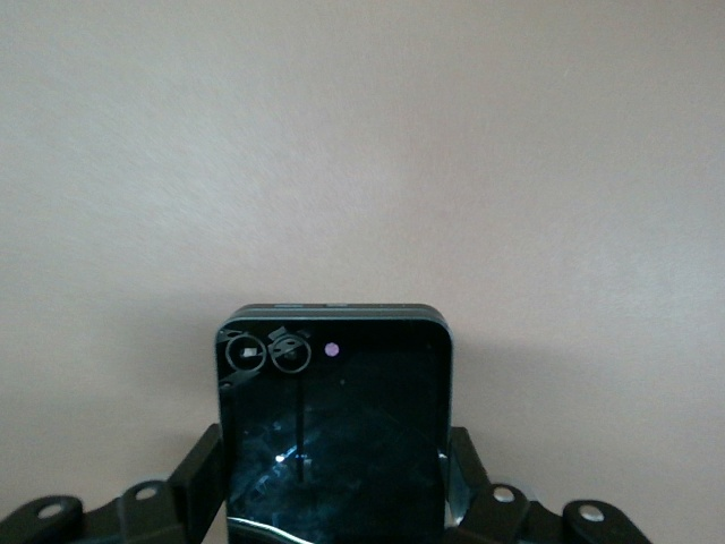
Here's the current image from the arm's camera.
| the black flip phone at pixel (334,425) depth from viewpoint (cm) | 13.1 |
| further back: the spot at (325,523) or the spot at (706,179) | spot at (706,179) |
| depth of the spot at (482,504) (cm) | 10.6 |
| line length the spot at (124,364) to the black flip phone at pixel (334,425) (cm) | 11.3 |
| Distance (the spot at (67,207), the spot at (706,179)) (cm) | 30.3 |
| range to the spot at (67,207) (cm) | 18.4 |
